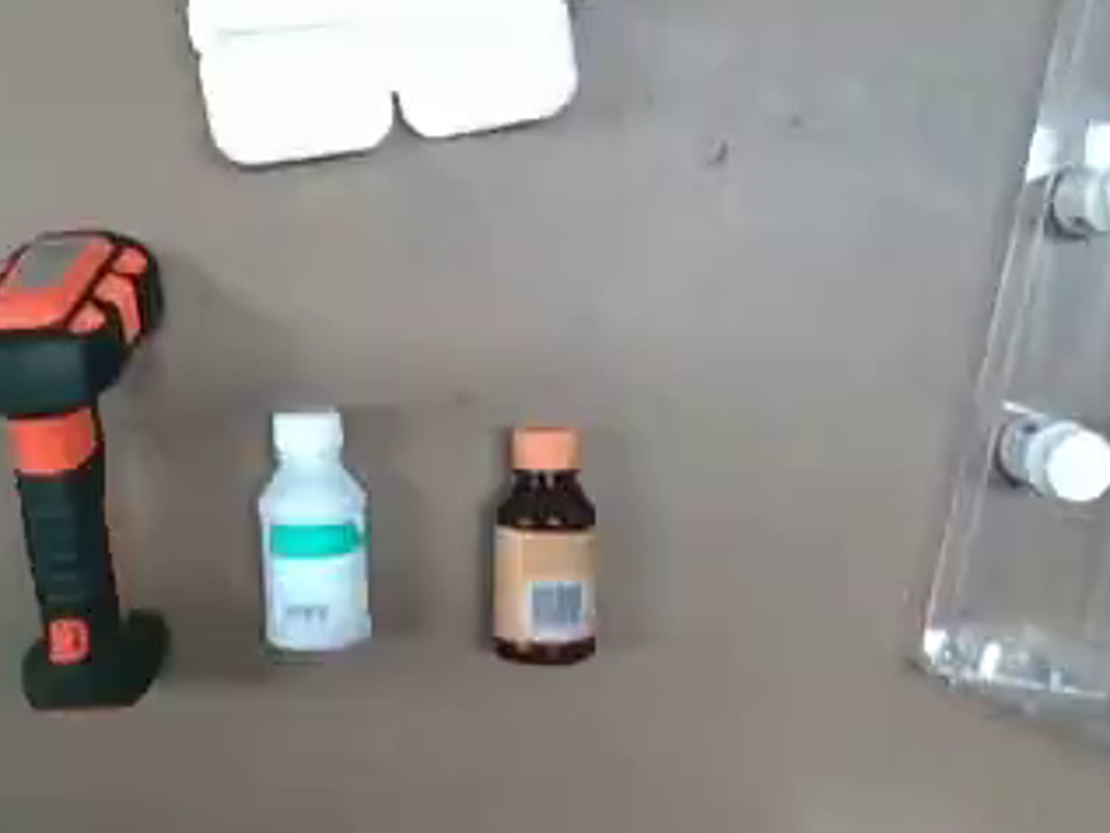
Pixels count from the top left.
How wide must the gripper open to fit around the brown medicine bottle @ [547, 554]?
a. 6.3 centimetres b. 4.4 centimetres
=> b
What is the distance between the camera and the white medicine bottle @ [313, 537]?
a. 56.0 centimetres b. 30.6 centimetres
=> a
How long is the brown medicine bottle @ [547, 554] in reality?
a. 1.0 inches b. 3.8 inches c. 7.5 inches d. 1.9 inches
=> b
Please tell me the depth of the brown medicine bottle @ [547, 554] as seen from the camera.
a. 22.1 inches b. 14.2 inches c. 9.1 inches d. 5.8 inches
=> a
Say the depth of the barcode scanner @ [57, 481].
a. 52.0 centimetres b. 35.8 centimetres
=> a
